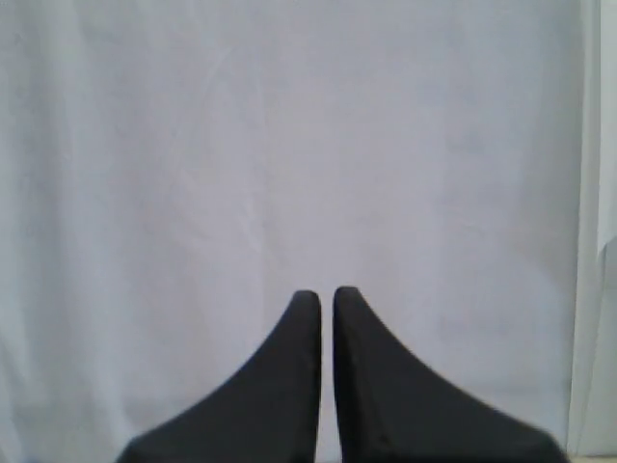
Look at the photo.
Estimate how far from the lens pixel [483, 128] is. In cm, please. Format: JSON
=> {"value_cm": 67.6}
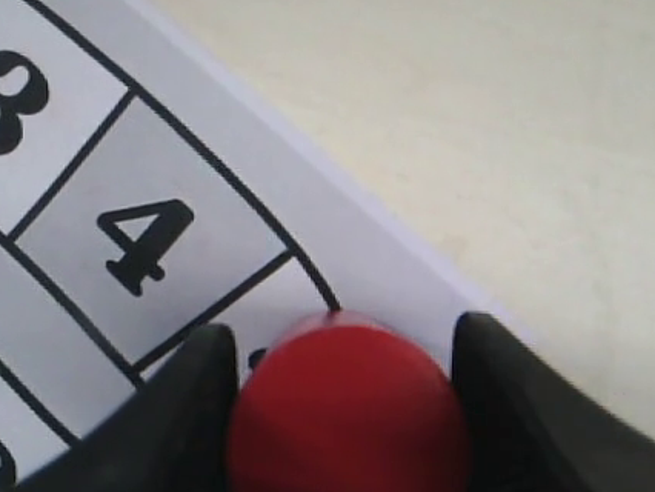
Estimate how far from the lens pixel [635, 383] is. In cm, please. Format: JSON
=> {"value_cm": 16.1}
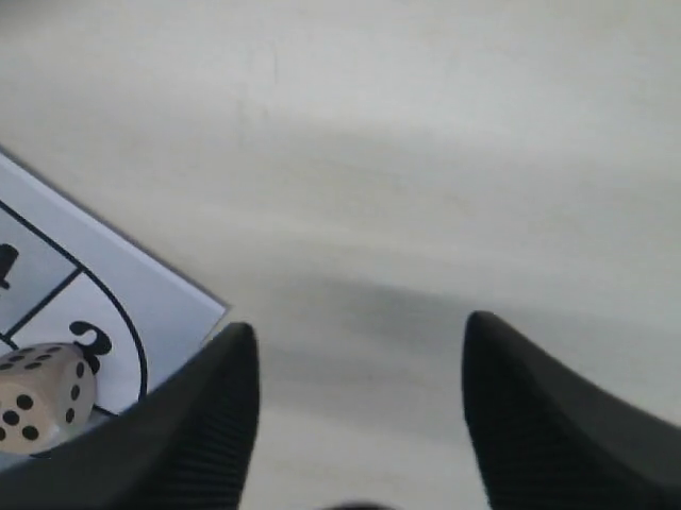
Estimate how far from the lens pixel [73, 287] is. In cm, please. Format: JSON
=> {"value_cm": 19.6}
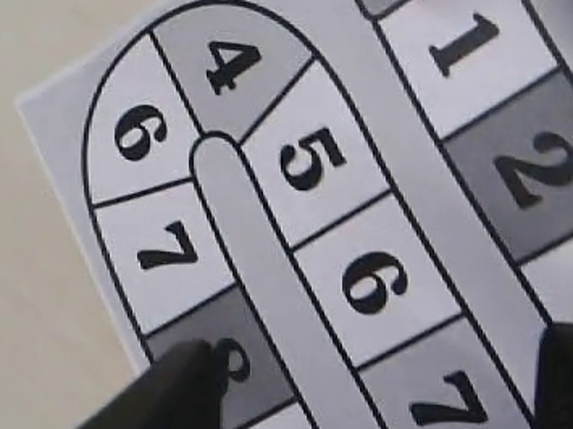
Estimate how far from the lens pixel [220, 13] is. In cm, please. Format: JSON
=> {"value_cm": 29.3}
